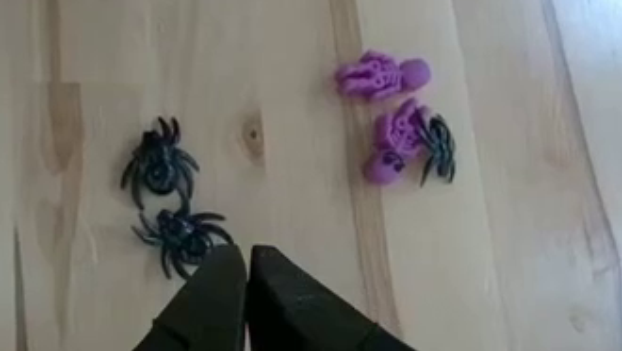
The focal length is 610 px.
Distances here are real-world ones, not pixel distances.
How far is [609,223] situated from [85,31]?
21.9cm

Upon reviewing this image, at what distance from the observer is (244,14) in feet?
0.76

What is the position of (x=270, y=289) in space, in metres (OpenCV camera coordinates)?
(-0.006, 0.016, 0.088)

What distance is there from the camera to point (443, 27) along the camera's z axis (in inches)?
10.33

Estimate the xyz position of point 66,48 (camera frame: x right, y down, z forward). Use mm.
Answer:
(-85, -44, 203)

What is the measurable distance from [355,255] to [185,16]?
4.19 inches

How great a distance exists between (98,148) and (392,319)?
0.393 ft

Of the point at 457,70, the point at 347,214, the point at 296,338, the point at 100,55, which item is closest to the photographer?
the point at 296,338

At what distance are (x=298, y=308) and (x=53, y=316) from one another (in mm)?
132

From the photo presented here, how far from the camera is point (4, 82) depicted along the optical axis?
0.19 m

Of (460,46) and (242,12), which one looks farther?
(460,46)

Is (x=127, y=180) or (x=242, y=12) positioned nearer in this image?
(x=127, y=180)

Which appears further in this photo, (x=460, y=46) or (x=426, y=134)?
(x=460, y=46)

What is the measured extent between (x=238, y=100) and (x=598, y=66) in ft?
0.53

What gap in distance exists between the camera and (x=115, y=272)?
0.19 meters

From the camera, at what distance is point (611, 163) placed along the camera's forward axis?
27.8 cm

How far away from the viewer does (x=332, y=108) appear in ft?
0.77

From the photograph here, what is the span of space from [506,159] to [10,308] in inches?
7.60

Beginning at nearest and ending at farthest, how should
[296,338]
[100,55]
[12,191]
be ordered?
[296,338] → [12,191] → [100,55]

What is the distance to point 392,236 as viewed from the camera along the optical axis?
234 millimetres

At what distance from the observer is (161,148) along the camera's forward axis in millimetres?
205

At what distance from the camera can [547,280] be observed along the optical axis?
0.835 ft

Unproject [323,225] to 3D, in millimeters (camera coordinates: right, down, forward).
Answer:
(3, 18, 225)
